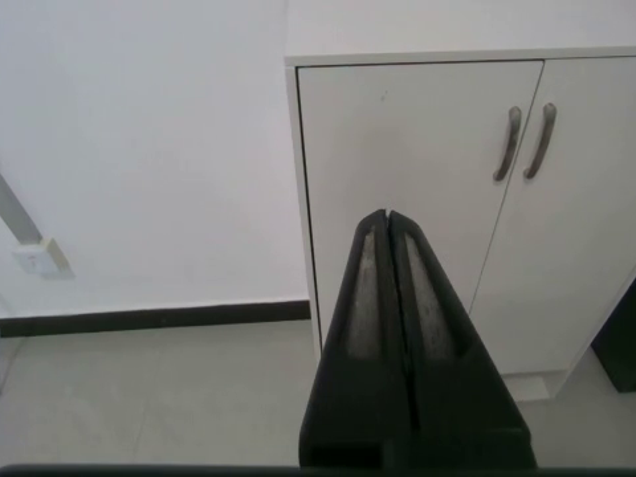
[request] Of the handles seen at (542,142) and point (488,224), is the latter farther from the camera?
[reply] yes
